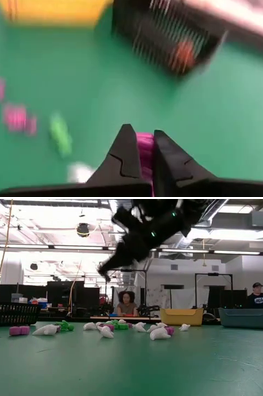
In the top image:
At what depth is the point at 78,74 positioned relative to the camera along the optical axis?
0.954ft

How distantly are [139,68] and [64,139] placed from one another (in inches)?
6.19

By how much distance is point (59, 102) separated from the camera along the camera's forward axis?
25.9 centimetres

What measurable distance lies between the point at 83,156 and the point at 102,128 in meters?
0.04

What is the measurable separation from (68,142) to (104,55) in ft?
0.47

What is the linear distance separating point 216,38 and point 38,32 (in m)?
0.26

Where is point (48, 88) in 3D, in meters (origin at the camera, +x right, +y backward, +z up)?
(-0.098, -0.263, 0.012)

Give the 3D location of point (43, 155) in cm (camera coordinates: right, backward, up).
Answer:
(-8.7, -22.0, -5.6)

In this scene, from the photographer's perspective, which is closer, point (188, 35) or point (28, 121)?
point (28, 121)

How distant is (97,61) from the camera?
31.5cm

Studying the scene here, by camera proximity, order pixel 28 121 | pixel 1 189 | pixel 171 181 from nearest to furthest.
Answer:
pixel 171 181, pixel 1 189, pixel 28 121

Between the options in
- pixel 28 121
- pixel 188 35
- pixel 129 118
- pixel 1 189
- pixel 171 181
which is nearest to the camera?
pixel 171 181

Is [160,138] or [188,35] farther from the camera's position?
[188,35]

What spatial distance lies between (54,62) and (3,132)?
10.9cm

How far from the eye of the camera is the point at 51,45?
301mm

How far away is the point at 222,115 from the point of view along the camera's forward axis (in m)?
0.34

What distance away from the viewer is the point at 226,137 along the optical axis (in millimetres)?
323

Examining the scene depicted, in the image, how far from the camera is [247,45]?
478 millimetres

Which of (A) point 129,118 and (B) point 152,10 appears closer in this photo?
(A) point 129,118

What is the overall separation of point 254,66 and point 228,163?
0.24 m

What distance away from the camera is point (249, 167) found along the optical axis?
12.04 inches

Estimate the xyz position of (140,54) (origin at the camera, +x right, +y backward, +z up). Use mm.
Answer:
(13, -345, 65)

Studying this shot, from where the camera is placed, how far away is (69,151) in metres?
0.23
